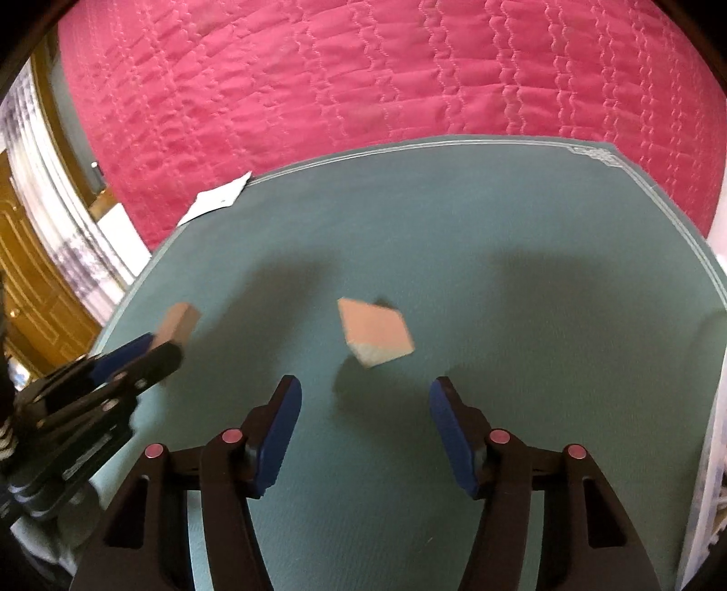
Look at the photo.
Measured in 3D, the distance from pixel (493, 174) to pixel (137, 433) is 16.2 inches.
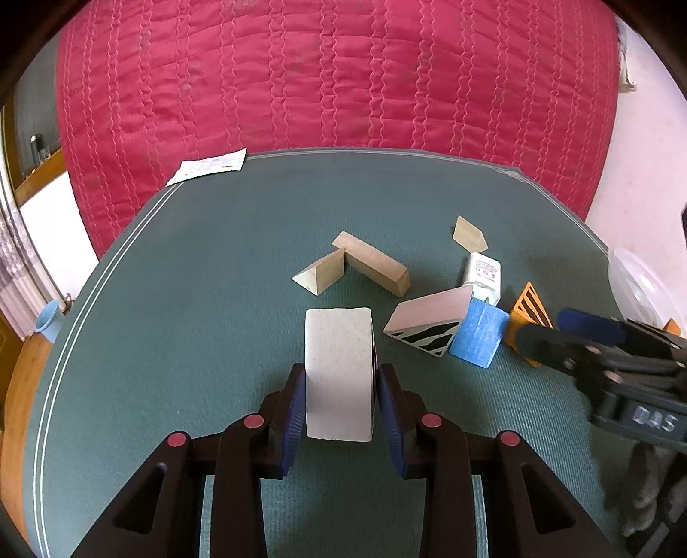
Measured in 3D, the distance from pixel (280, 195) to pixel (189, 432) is 10.9 inches.
